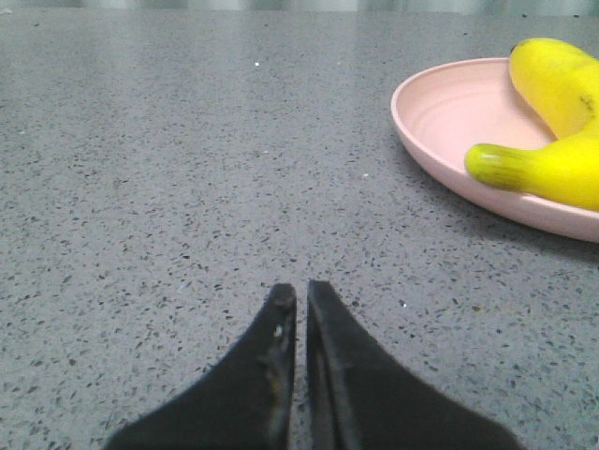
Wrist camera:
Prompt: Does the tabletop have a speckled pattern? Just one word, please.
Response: Yes

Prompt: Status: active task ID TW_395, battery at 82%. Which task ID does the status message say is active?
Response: The active task ID is TW_395.

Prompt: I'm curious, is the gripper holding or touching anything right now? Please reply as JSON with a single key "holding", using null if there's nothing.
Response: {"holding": null}

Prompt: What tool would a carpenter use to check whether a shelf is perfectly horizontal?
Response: A spirit level

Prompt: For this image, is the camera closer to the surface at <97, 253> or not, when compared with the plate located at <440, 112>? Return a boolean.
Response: true

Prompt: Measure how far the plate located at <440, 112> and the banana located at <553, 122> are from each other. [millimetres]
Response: about 67mm

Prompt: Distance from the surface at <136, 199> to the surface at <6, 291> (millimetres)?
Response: about 71mm

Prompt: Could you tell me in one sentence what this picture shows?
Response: A dark gripper points out over a grey speckled surface, with a yellow banana-like object in a shallow pink dish off to the right.

